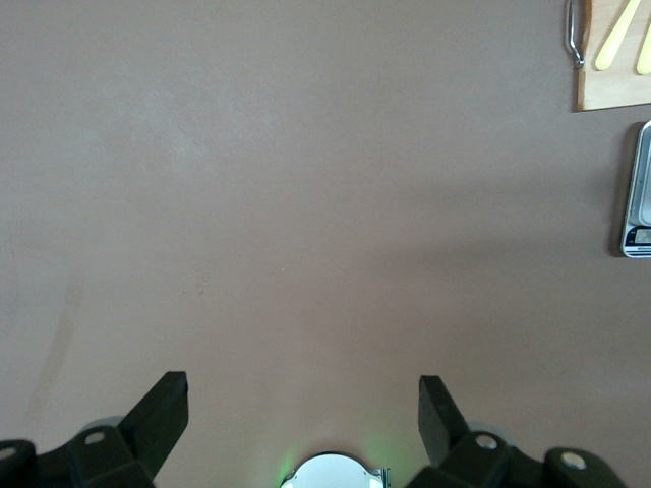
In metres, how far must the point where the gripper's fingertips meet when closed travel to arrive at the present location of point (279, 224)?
0.466

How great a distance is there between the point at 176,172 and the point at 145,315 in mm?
247

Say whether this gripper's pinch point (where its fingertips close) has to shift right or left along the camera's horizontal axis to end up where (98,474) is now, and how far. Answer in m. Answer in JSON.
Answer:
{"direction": "left", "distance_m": 0.041}

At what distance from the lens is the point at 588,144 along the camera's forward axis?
1.902 ft

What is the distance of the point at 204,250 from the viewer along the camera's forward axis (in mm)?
626

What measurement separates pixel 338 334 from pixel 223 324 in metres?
0.192

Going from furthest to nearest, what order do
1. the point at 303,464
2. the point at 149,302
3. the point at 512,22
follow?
the point at 303,464, the point at 149,302, the point at 512,22

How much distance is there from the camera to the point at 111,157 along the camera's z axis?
1.943ft

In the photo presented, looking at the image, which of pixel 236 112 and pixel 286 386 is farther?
pixel 286 386

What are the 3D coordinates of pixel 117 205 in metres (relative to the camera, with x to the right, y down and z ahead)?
(-0.329, -0.066, 0.610)

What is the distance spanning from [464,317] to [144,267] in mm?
527

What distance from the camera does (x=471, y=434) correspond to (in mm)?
108

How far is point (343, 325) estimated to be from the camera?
655 mm

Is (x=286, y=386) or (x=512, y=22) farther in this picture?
(x=286, y=386)

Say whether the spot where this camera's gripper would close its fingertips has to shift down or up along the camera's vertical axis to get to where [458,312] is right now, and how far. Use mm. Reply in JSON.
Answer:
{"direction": "down", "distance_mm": 43}

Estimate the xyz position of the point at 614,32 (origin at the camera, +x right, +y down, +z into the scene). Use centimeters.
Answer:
(38.2, -28.9, 52.3)

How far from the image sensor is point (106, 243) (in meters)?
0.625

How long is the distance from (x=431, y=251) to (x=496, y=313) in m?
0.155

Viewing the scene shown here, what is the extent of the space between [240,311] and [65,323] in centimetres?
30.0

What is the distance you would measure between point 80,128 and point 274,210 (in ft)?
1.019

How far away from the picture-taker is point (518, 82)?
56.0 centimetres

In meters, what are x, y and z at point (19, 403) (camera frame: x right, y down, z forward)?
(-0.551, 0.276, 0.699)

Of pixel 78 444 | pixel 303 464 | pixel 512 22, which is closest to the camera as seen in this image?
pixel 78 444

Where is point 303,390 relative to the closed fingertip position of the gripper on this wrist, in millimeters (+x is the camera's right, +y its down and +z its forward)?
(-33, 186, 521)

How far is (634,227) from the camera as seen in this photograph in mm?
584

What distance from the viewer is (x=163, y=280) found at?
2.096 feet

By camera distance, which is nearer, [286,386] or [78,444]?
[78,444]
